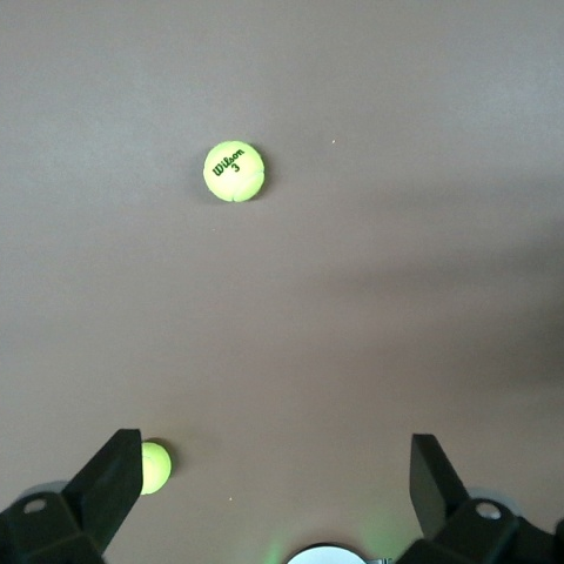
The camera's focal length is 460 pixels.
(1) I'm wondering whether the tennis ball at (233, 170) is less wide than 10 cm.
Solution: Yes.
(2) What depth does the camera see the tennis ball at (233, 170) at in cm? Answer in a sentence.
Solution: The estimated depth of the tennis ball at (233, 170) from the camera is 49.7 cm.
